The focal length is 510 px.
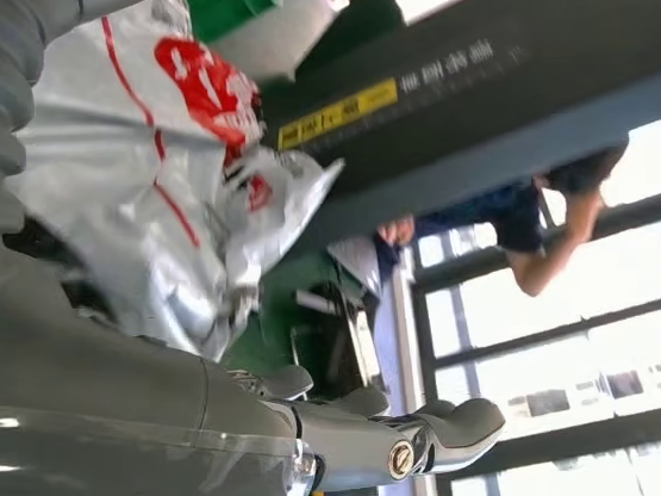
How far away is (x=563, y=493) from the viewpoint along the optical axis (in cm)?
251.3

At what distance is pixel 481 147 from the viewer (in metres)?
0.28

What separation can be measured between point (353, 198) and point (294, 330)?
0.32 meters

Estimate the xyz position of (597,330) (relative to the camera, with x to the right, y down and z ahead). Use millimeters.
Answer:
(1508, 467, 2770)

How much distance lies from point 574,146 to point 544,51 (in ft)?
0.20

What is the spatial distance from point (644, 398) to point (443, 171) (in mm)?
2796

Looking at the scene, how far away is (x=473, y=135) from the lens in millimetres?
288

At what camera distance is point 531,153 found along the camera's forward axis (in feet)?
0.93

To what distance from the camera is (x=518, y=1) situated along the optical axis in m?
0.33

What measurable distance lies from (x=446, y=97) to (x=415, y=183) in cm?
6.1

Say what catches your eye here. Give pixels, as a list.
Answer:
- package [150, 178]

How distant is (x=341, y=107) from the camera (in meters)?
0.36

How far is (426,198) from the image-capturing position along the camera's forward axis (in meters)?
0.31

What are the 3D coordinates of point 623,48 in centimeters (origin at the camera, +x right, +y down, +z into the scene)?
(15.6, -10.7, 26.5)

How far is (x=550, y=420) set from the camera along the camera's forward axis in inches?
107.33
